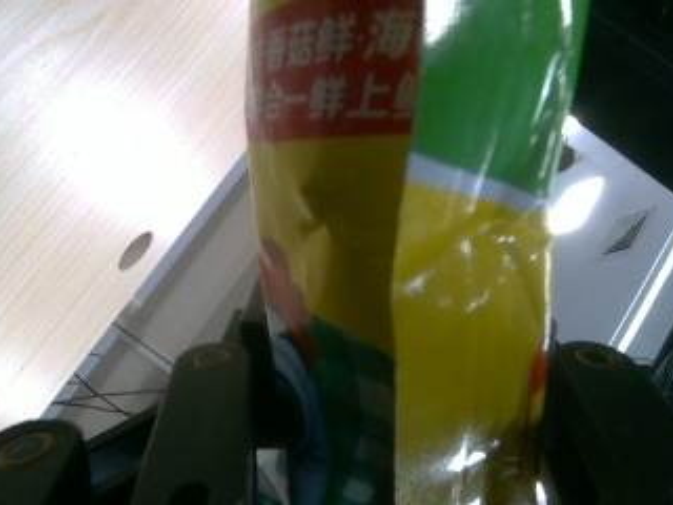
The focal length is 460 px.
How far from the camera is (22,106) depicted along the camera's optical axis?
23.7 cm

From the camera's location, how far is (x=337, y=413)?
6.6 centimetres

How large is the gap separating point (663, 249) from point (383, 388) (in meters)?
3.127

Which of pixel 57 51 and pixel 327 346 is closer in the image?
pixel 327 346

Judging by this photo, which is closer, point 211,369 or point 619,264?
point 211,369

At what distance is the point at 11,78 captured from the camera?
221 mm

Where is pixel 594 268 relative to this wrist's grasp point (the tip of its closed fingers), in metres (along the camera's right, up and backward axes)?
(1.557, -0.090, -2.662)

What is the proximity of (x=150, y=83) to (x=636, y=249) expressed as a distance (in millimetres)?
3029

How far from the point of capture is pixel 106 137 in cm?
32.0

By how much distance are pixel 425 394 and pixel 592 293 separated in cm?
306.7

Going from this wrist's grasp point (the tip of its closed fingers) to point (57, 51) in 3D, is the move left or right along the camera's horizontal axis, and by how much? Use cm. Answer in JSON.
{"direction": "left", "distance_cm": 15.4}

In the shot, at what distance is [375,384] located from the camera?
0.063 meters

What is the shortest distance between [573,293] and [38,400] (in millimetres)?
2894

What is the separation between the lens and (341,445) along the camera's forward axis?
68 mm

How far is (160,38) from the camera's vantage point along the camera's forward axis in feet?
1.003

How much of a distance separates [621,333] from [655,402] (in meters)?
2.969

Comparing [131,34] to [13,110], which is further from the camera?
[131,34]

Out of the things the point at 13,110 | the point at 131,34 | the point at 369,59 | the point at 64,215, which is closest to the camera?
the point at 369,59

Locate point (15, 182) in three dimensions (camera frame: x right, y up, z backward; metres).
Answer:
(-0.189, 0.041, -0.266)

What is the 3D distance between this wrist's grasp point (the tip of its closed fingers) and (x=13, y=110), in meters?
0.228

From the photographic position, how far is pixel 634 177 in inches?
105.37

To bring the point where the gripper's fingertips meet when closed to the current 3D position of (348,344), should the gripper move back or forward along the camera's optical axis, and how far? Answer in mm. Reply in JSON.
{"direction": "back", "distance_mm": 49}

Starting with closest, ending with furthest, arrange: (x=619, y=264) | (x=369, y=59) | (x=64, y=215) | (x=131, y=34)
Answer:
1. (x=369, y=59)
2. (x=131, y=34)
3. (x=64, y=215)
4. (x=619, y=264)

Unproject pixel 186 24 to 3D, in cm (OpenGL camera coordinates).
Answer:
(-10.6, 16.1, -32.0)

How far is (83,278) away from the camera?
42.0 cm

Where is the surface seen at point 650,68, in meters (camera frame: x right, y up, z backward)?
(0.954, 0.558, -1.381)
